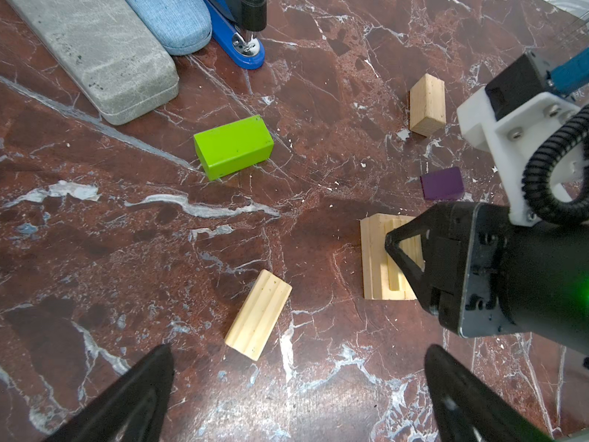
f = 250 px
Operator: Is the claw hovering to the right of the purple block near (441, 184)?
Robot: No.
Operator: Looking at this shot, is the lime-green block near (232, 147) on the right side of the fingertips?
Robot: No.
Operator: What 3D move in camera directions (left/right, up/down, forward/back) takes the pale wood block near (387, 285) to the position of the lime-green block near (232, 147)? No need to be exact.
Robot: Left 5 in, up 4 in and back 1 in.
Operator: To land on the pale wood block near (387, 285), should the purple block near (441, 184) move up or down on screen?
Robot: Down.
